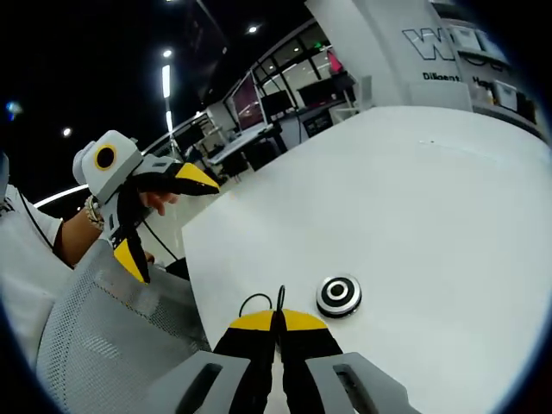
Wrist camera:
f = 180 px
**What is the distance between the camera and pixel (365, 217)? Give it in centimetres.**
Approx. 22.9 cm.

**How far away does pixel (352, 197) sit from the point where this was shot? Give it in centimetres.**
Approx. 27.5 cm.

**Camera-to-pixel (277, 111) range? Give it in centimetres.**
Approx. 239.2 cm.

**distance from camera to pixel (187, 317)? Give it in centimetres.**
Approx. 23.9 cm.

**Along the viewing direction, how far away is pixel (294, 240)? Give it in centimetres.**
Approx. 25.7 cm.

